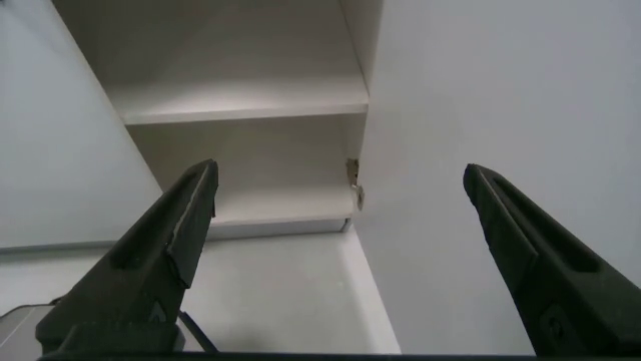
| open cupboard in view | yes |
| the surface at column 335, row 152 depth value | 80.0 centimetres |
